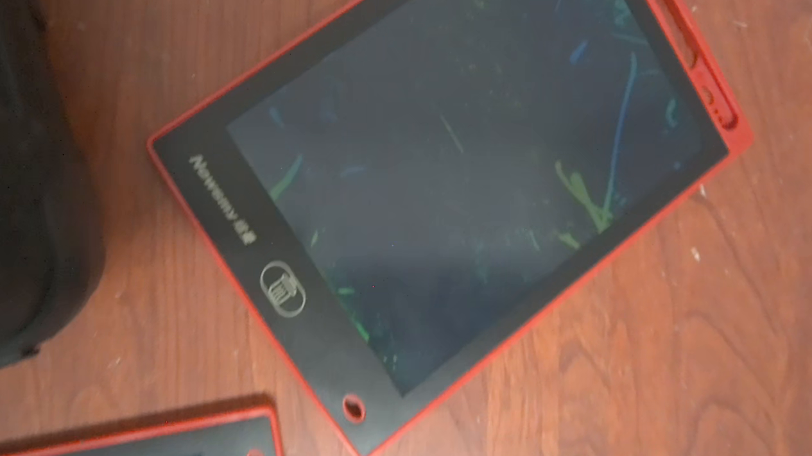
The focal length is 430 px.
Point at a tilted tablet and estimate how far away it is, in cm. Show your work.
Location: (450, 155)
Opposite edges: (248, 305), (686, 11)
Apparent size = √((686 − 248)² + (305 − 11)²) = 528 px
Real size ≈ 22.3 cm
Distance = focal length × real size ÷ apparent size = 430 × 22.3 ÷ 528 = 18.2 cm
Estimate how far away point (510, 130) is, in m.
0.180
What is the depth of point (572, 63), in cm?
18.4
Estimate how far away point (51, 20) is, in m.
0.157
